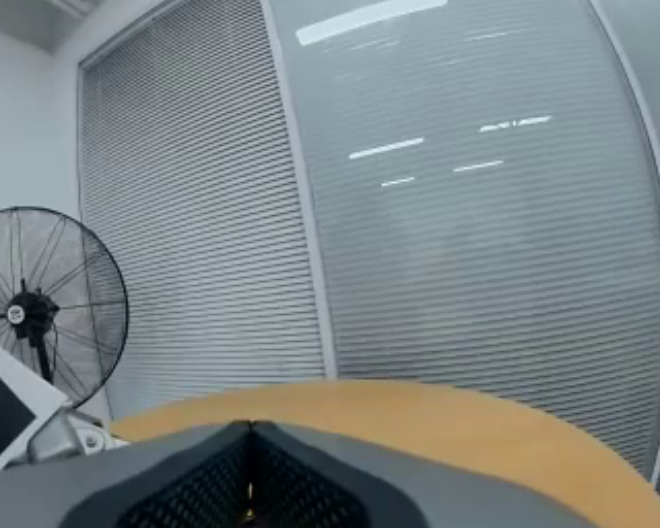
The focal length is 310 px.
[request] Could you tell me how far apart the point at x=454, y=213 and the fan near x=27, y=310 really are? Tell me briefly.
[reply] Approximately 1379 millimeters.
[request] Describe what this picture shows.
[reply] A wide-angle view from a gripper shows a bare, curved wooden-coloured tabletop in front of glass panels with horizontal blinds, with a black-caged fan and part of a white object at the left.
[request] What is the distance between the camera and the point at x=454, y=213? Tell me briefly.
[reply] 873 millimeters or so.
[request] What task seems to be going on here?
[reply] No clear task is visible; the gripper is just facing an empty tabletop with nothing in its grasp.
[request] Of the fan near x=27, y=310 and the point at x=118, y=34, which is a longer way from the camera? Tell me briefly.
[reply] Farther: the point at x=118, y=34
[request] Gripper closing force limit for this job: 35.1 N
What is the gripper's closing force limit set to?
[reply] 35.1 N
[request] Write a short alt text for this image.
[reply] Gripper-mounted camera view of an empty tabletop beside glass panels with blinds.
